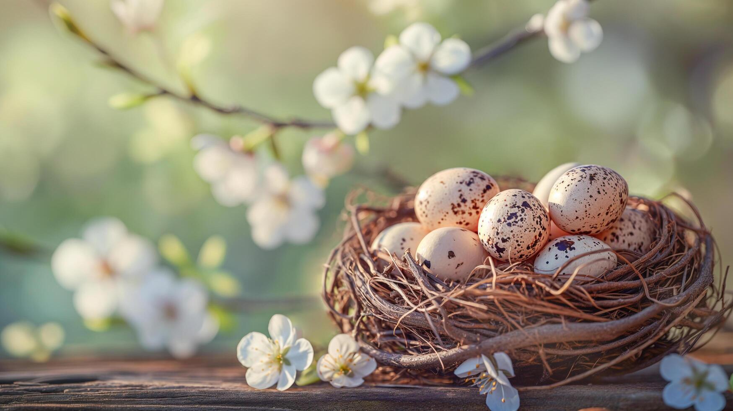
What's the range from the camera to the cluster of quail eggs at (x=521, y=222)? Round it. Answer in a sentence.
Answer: The camera is separated from the cluster of quail eggs at (x=521, y=222) by 18 cm.
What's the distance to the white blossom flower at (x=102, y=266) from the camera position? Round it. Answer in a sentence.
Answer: Along the camera's viewing axis, the white blossom flower at (x=102, y=266) is 26 cm out.
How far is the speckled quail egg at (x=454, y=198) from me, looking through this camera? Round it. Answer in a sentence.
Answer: The distance from the camera to the speckled quail egg at (x=454, y=198) comes out to 20 cm.
